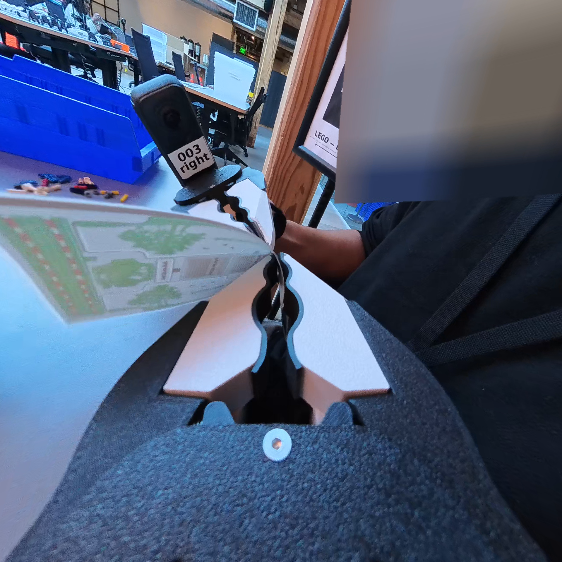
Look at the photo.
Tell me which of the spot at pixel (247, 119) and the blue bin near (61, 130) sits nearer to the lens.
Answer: blue bin near (61, 130)
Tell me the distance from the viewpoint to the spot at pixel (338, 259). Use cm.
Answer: 37.4
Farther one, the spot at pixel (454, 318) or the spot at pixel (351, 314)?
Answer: spot at pixel (454, 318)
